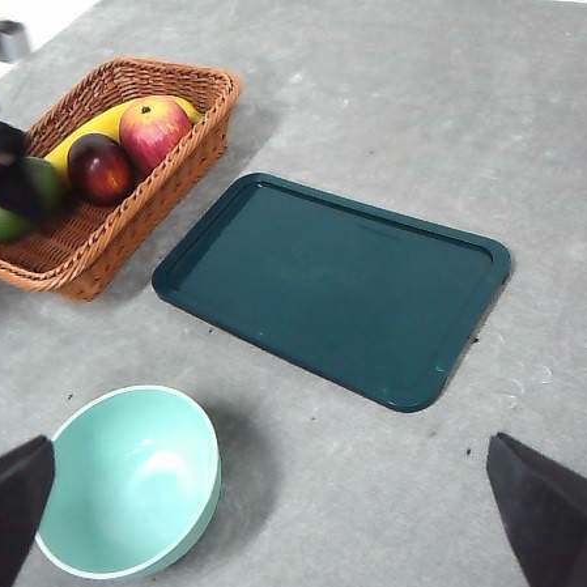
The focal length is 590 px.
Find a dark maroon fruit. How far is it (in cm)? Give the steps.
Position in the image: (98, 166)
Opposite edges: (77, 192), (121, 147)
Size in the image = √((121 - 77)² + (192 - 147)²) = 63 px
Actual size ≈ 6.1 cm
Depth = focal length · actual size / size in the image = 590 · 6.1 / 63 = 57.1 cm
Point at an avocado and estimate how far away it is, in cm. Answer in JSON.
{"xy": [5, 211], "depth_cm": 49.2}
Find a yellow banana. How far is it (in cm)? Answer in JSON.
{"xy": [96, 127], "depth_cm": 58.7}
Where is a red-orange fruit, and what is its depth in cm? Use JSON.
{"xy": [153, 130], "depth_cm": 53.5}
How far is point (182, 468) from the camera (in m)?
0.41
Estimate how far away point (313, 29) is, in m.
0.72
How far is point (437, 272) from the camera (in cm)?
45.6
